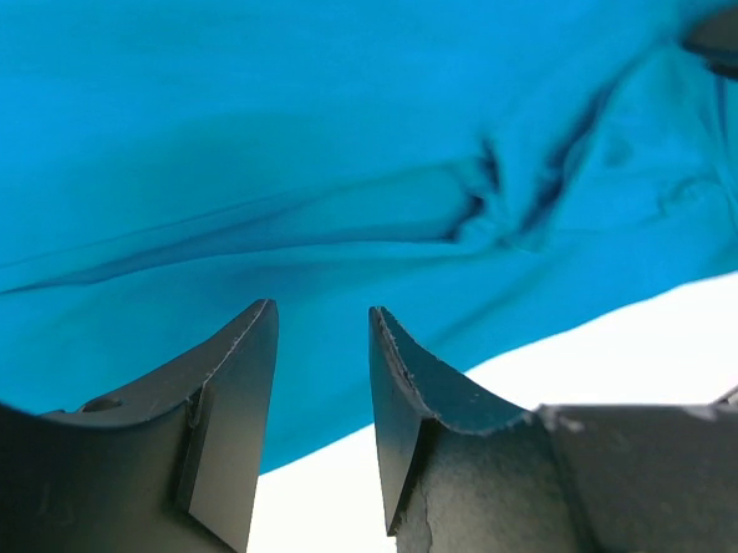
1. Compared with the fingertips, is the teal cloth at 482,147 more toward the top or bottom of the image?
Top
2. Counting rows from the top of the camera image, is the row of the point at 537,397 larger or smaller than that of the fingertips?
Larger
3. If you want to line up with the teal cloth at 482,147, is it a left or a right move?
Right
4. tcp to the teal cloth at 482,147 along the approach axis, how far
12.2 cm
